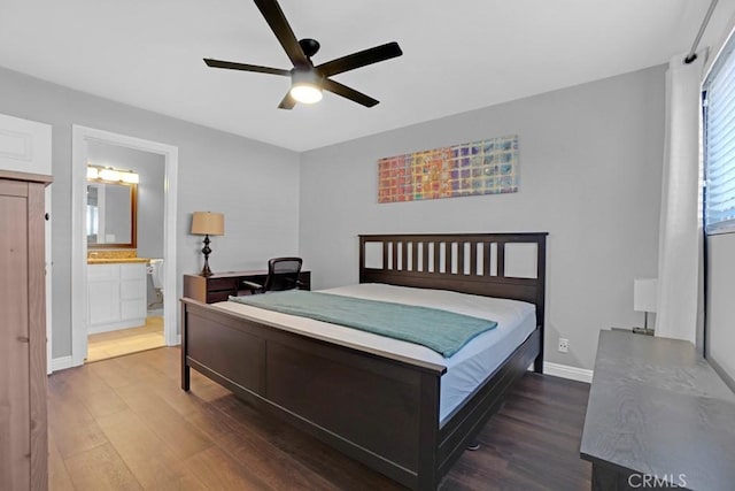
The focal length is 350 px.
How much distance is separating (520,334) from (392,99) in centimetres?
236

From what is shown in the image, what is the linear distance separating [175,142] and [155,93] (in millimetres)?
715

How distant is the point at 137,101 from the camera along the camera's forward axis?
11.2ft

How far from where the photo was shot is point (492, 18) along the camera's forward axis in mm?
2098

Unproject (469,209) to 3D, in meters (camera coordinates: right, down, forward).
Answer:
(1.05, -0.37, 3.58)

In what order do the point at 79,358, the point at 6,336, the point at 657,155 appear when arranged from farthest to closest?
1. the point at 79,358
2. the point at 657,155
3. the point at 6,336

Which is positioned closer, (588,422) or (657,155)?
(588,422)

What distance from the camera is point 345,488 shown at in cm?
165

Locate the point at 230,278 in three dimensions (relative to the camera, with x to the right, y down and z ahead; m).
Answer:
(-1.56, 0.38, 3.92)

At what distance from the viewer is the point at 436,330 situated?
1920 millimetres

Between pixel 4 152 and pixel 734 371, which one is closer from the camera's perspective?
pixel 734 371

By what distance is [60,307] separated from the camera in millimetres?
3121

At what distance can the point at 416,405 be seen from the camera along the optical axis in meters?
1.44

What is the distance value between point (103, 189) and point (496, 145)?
16.8 feet

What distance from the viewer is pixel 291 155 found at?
5133 millimetres

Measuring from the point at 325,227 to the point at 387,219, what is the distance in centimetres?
106

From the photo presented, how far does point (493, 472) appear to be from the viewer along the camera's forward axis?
1776mm

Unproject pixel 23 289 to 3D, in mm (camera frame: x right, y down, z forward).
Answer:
(-1073, 136, 1078)

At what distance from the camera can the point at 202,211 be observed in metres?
4.12

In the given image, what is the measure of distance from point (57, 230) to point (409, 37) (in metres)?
3.38

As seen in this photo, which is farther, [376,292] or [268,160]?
[268,160]

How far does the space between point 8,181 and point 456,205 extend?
10.9 feet

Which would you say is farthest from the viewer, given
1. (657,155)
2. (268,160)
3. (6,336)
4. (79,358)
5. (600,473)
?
(268,160)
